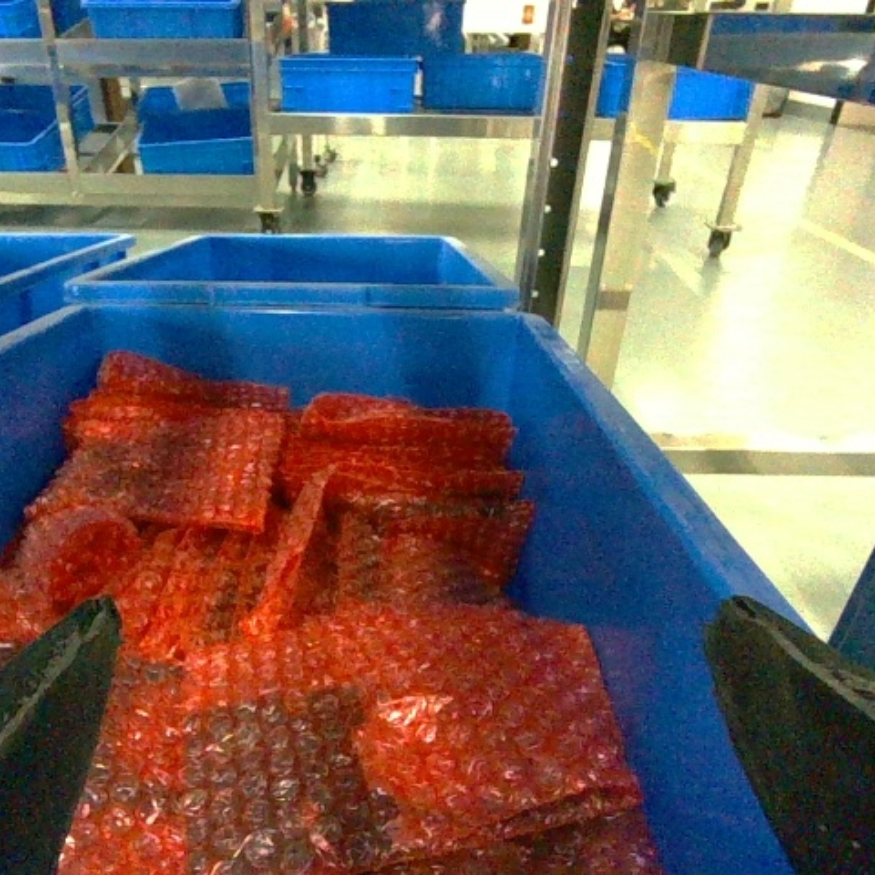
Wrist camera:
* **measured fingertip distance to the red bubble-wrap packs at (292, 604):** 24 centimeters
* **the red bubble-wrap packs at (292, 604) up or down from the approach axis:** down
